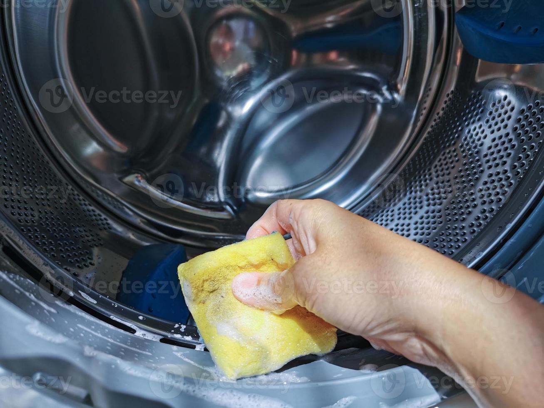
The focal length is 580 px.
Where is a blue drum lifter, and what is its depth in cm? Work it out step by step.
Location: (155, 282)
Edge pixels: (150, 245), (160, 317)
Apparent span = √((160 - 150)² + (317 - 245)²) = 73 px
Real span ≈ 6.1 cm
Distance from the camera = focal length × real span / apparent span = 580 × 6.1 / 73 = 48.5 cm
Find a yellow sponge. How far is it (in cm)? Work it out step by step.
Location: (244, 322)
Edge pixels: (198, 256), (292, 358)
Apparent span = √((292 - 198)² + (358 - 256)²) = 139 px
Real span ≈ 9.6 cm
Distance from the camera = focal length × real span / apparent span = 580 × 9.6 / 139 = 40.1 cm
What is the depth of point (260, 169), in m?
0.652
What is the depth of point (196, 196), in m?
0.624
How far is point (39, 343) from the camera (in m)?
0.341
